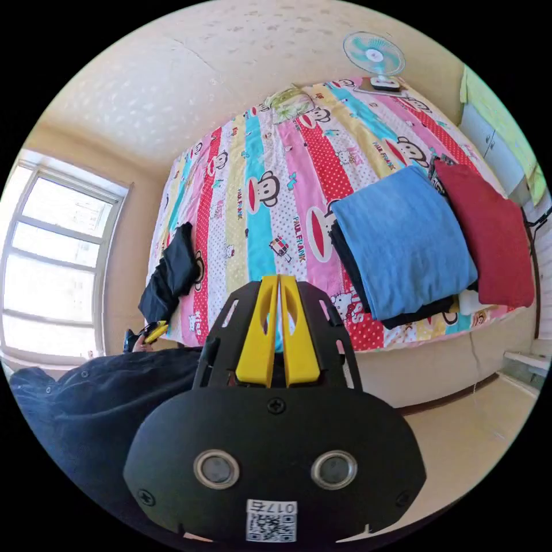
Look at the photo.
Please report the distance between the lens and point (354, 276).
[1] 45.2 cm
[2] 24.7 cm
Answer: [1] 45.2 cm
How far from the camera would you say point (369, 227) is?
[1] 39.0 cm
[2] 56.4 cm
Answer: [1] 39.0 cm
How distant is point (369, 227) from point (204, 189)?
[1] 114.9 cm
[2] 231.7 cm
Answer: [1] 114.9 cm
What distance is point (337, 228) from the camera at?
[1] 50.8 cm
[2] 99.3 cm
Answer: [1] 50.8 cm
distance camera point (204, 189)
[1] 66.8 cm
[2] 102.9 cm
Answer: [2] 102.9 cm
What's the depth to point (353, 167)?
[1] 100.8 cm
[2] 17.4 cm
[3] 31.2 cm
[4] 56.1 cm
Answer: [4] 56.1 cm
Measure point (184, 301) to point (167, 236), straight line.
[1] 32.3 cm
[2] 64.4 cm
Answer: [2] 64.4 cm
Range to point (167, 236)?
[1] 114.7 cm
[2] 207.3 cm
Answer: [1] 114.7 cm
